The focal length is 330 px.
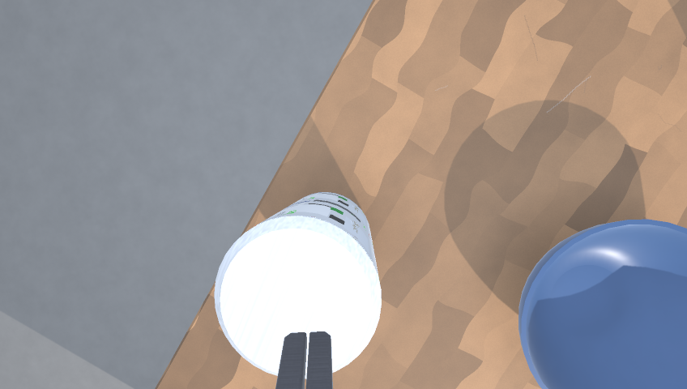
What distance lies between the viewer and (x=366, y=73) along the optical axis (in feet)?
0.770

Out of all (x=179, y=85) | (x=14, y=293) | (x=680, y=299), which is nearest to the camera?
(x=680, y=299)

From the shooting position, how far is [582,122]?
0.231 meters

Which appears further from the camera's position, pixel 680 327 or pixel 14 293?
pixel 14 293

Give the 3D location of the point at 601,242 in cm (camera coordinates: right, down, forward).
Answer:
(17.7, 3.3, 22.6)

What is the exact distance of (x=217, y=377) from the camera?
0.260 meters

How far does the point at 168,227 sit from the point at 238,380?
76.1cm

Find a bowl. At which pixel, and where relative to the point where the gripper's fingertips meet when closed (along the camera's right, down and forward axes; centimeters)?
(609, 309), offset (20.3, 3.8, 13.5)

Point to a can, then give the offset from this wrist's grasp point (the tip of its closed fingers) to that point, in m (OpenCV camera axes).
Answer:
(301, 282), offset (-0.005, -0.012, 0.021)

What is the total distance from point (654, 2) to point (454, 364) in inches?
11.37

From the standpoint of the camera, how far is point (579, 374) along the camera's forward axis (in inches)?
9.04

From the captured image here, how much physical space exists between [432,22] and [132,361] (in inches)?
45.17

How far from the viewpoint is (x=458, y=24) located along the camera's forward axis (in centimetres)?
22.9

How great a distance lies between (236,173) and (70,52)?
544 mm

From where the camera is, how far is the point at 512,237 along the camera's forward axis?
240 mm

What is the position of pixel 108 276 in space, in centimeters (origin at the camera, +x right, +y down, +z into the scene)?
(-66.0, 23.1, 92.6)

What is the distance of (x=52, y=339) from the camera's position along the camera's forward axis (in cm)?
95.0

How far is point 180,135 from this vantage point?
0.881 metres

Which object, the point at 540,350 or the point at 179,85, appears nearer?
the point at 540,350
